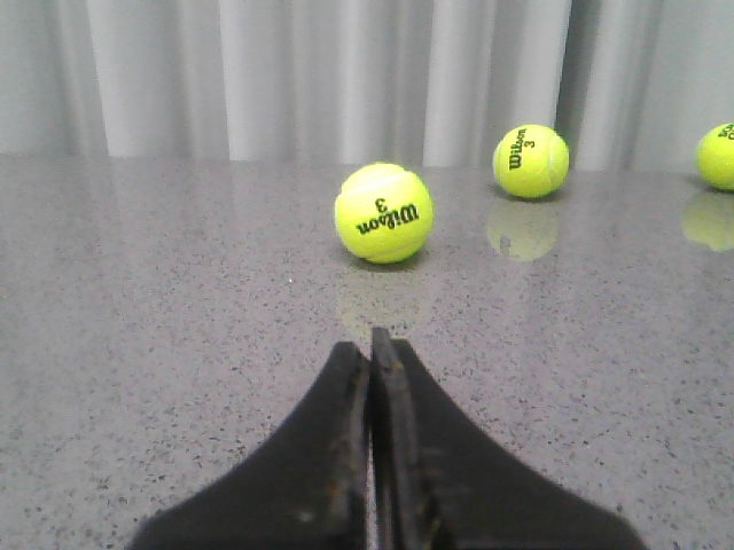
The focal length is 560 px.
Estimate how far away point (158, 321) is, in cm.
32.3
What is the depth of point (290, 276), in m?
0.38
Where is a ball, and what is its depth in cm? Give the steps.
Position in the image: (384, 213)
Edge pixels: (384, 163), (384, 262)
Size in the image = 262 - 163 = 99 px
Actual size ≈ 6.8 cm
Distance = focal length * actual size / size in the image = 560 * 6.8 / 99 = 38.5 cm
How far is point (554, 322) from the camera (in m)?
0.32
